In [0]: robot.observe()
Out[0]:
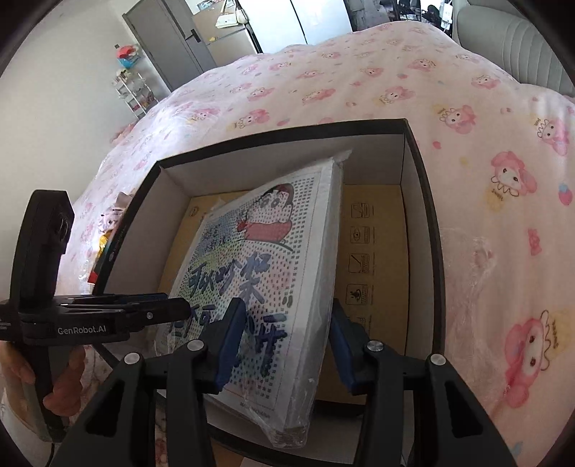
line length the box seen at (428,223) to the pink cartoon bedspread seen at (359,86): 44.9 centimeters
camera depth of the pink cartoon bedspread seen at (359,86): 38.6 centimeters
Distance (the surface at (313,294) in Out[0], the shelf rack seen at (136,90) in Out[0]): 286.7 centimeters
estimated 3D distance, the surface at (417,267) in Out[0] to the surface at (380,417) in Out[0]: 12.1 centimeters
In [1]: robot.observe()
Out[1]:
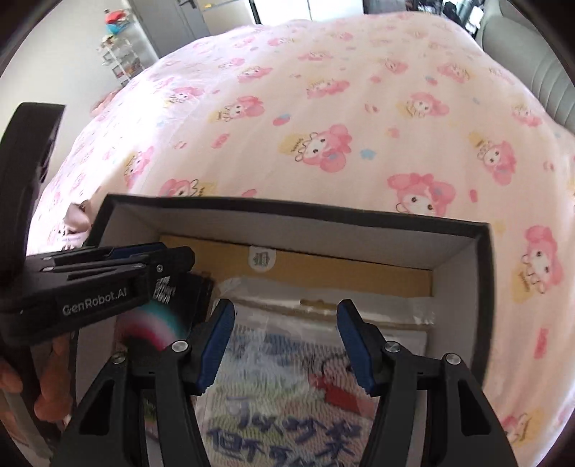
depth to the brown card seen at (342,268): 17.5 centimeters
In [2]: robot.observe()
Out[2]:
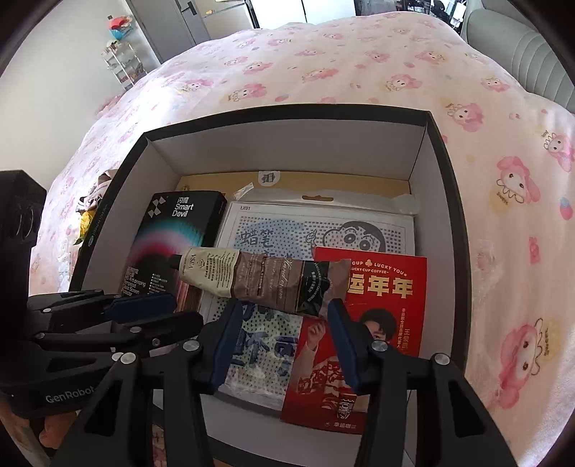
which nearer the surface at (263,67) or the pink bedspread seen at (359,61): the pink bedspread seen at (359,61)
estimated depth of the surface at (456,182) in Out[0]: 19.6 centimeters
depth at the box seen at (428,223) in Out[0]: 11.4 centimeters
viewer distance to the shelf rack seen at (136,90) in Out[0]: 161.6 centimeters
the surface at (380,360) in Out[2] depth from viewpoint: 6.6 centimeters
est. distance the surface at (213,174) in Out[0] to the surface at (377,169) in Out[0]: 18.6 centimeters
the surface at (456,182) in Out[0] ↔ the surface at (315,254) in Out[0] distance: 21.2 centimeters
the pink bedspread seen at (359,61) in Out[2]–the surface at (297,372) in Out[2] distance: 60.3 centimeters
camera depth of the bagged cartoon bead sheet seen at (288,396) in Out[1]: 13.4 centimeters
